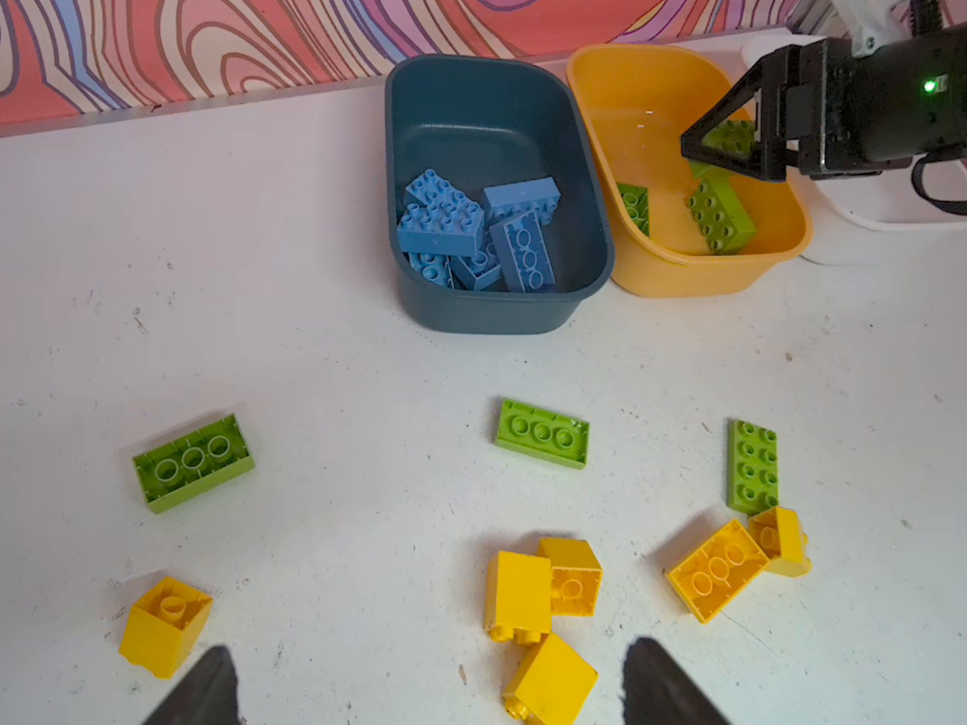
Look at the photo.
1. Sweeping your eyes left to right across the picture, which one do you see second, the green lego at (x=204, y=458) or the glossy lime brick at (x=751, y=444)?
the glossy lime brick
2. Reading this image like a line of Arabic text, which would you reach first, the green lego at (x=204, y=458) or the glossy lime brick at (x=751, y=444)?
the glossy lime brick
